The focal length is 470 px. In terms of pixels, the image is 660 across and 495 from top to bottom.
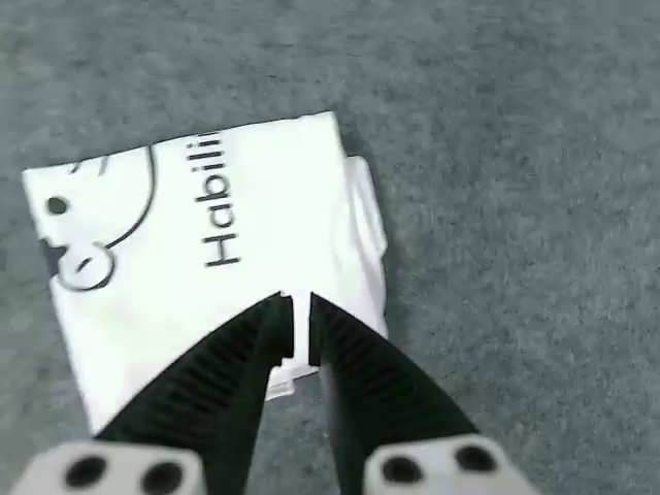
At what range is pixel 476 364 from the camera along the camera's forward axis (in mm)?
281

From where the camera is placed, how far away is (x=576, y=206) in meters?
0.29

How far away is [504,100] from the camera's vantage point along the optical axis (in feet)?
0.93

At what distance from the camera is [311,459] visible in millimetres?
269

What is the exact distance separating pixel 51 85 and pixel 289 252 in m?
0.15

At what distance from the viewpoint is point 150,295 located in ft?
0.78

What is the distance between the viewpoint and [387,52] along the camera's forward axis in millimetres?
273

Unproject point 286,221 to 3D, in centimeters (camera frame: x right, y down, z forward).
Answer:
(-2.0, -1.1, 24.4)

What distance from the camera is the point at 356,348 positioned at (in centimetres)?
11.1

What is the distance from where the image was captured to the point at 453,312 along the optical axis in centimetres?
27.9

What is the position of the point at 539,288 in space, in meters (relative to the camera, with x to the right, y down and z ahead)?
(0.131, 0.028, 0.285)

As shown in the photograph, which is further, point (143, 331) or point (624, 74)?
point (624, 74)

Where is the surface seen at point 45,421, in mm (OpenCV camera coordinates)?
(-147, 95, 248)

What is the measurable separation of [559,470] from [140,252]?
10.95 inches

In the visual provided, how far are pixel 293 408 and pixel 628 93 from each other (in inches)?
11.03

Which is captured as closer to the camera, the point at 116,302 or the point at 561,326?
the point at 116,302

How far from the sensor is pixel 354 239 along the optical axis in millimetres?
246

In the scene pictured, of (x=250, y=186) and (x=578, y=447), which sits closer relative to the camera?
(x=250, y=186)

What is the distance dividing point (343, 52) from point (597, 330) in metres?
0.23

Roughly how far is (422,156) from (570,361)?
15.5 centimetres

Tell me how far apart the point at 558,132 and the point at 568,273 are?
0.09m
